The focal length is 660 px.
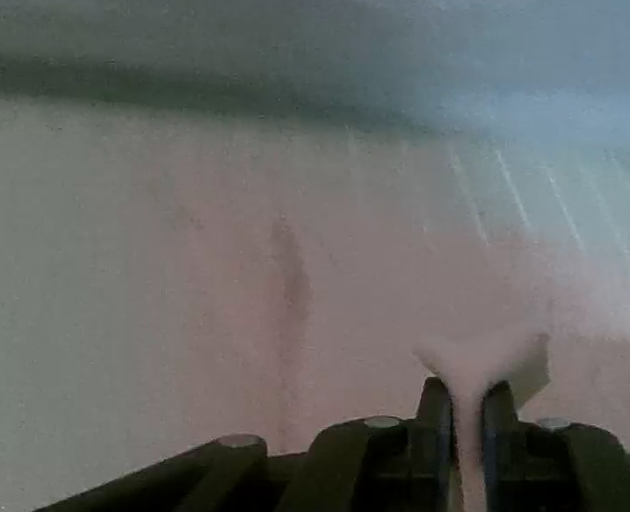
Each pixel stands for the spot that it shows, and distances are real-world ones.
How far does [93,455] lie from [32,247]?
0.121 meters

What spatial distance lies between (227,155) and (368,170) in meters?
0.088

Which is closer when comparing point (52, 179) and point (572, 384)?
point (572, 384)

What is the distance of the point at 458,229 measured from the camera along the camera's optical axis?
0.382 m

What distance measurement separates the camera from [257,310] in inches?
12.56

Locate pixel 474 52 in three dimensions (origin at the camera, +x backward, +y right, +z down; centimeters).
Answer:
(-38.5, 9.6, -12.7)

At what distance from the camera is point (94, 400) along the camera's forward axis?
10.77 inches

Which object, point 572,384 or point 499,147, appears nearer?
point 572,384

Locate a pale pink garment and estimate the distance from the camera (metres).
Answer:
(380, 304), 0.333 metres

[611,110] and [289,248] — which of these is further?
[611,110]

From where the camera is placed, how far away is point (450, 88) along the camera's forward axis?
1.367 feet

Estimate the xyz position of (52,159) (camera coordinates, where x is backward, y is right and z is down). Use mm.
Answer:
(-366, -159, -55)

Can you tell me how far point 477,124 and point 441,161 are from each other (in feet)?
0.164

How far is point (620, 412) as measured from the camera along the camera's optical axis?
0.306m

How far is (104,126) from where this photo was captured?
1.284 ft

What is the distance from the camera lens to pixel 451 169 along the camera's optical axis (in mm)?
421

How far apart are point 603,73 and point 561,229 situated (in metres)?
0.116

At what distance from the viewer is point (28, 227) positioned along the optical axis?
0.330 metres
